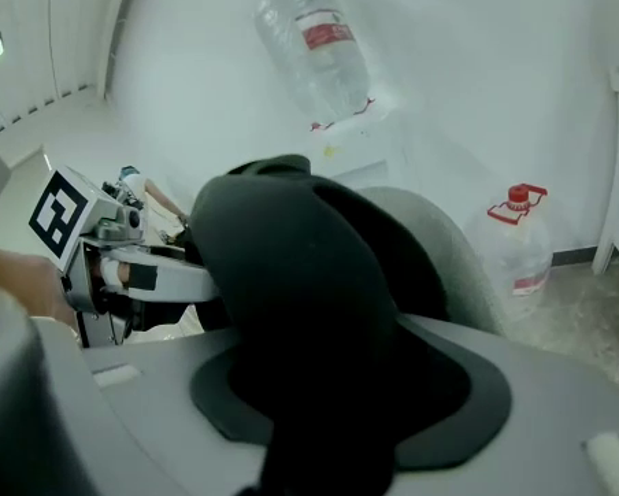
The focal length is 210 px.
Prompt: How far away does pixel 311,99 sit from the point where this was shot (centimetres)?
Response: Somewhere near 47.9cm.

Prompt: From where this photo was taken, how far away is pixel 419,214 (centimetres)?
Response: I'd say 19.1cm.

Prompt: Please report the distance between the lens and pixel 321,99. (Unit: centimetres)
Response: The depth is 46.9cm.

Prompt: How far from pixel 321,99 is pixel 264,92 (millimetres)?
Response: Roughly 447mm in a straight line.

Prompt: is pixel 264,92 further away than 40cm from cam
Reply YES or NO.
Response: YES

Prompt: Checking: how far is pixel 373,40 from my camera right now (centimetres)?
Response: Depth: 41.6cm.

